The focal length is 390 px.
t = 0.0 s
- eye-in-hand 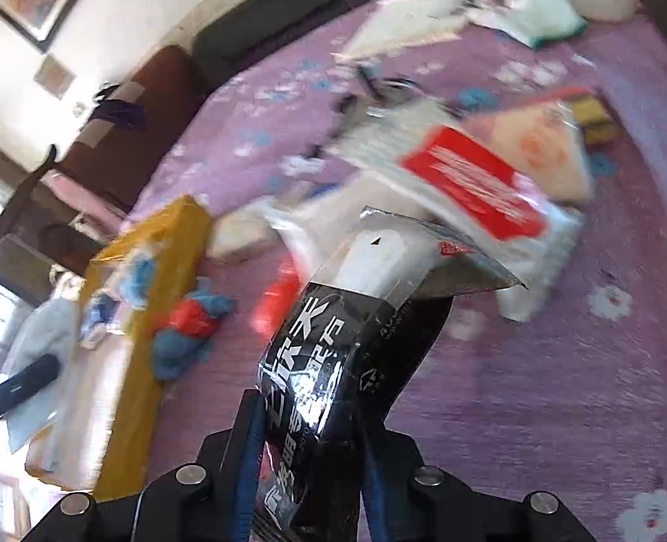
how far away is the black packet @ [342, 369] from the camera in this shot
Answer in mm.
approx. 95mm
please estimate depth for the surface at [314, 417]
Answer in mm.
approx. 96mm
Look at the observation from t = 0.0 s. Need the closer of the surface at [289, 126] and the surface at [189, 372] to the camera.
the surface at [189, 372]
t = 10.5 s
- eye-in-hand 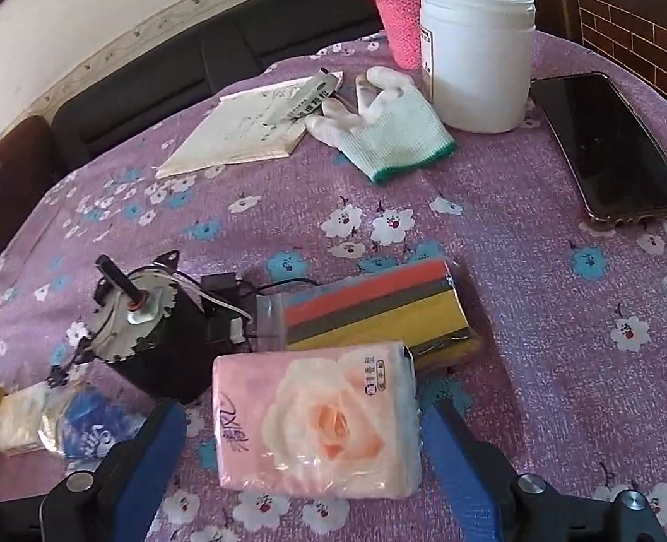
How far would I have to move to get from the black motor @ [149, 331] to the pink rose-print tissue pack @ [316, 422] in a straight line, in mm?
approx. 88mm
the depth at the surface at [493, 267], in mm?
approx. 183mm
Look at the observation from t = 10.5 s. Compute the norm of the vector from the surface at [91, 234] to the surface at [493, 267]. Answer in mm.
approx. 414mm
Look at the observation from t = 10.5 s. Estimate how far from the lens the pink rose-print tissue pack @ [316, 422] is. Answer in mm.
approx. 127mm
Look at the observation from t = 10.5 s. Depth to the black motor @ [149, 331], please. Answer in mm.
approx. 159mm
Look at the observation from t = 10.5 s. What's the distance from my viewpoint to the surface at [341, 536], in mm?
approx. 123mm
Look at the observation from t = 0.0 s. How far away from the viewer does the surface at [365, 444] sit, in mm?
approx. 89mm
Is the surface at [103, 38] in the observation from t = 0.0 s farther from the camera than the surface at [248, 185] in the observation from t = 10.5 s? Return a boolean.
true
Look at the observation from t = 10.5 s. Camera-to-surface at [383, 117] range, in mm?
approx. 262mm
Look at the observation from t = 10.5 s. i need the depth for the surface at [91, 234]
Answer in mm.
approx. 385mm
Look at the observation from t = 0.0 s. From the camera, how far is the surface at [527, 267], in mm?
approx. 156mm
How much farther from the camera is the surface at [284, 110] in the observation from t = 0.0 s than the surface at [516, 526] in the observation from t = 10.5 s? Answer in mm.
422mm
